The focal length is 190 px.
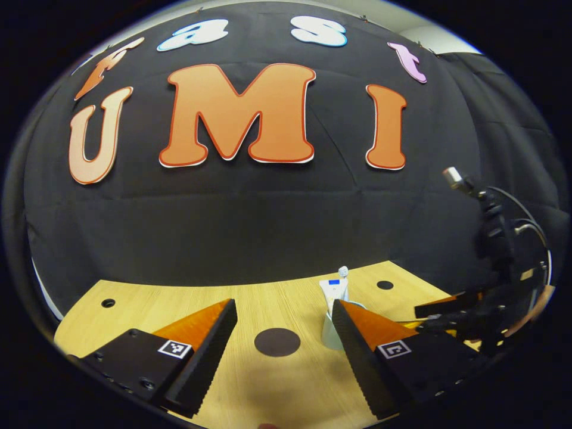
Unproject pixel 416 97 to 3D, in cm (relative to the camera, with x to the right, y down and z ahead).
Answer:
(50.1, -51.7, 46.5)

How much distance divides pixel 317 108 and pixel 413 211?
0.55m

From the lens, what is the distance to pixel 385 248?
0.66 m

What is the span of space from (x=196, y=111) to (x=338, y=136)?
0.38 meters

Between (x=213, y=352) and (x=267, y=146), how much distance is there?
45.3 cm

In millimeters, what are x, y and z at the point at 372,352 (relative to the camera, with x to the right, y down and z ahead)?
(45, 80, 66)

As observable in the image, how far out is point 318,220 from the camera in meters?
0.55

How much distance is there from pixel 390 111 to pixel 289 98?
34.5 cm

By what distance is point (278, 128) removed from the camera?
425 millimetres

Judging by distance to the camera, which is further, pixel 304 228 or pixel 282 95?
pixel 304 228

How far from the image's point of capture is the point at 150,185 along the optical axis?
40.0cm

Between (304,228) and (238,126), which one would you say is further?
(304,228)

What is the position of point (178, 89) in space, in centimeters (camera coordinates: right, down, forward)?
(-27.1, -36.4, 32.5)

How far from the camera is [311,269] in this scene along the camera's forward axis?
1.989 feet

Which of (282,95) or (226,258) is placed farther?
(226,258)

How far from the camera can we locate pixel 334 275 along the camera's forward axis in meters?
0.63

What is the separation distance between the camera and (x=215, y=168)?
429 millimetres

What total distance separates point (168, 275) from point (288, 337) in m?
0.42

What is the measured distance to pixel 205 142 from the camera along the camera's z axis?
0.40 metres

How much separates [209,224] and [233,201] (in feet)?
0.32

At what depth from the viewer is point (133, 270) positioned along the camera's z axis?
462 millimetres
